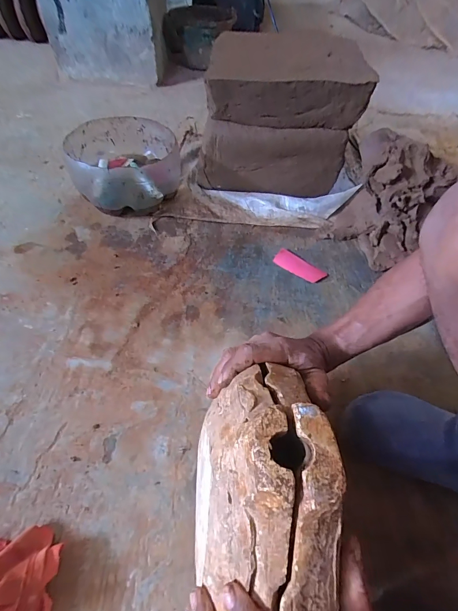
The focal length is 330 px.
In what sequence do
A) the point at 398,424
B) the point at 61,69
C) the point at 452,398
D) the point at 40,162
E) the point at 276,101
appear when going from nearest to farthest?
the point at 398,424, the point at 452,398, the point at 276,101, the point at 40,162, the point at 61,69

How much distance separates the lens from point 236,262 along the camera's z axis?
0.685m

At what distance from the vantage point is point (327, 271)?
2.246 feet

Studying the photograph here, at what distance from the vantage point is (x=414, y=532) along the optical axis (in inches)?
16.37

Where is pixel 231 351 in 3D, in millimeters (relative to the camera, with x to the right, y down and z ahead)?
(2, 53, 377)

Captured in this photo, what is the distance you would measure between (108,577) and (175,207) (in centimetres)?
66.0

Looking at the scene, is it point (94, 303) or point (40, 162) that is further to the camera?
point (40, 162)

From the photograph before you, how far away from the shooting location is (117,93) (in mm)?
1157

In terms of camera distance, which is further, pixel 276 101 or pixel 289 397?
pixel 276 101

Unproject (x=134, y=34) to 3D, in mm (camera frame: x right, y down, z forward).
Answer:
(-316, -907, 1098)

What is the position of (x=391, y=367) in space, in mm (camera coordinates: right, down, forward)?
(275, 104, 553)

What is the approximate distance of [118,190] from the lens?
66.2 cm

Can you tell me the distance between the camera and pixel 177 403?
0.499 m

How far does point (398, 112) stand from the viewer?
1.120m

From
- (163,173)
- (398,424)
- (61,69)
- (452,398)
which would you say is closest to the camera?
(398,424)

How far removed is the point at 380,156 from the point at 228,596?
0.748 m

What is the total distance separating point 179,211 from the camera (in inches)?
29.72

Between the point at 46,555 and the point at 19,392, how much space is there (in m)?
0.225

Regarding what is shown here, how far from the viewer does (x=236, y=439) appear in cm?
25.5

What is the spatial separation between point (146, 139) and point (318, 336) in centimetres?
68.2

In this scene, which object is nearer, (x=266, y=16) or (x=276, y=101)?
(x=276, y=101)

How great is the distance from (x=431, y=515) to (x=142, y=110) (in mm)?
1330

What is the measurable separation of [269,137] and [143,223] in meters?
0.327
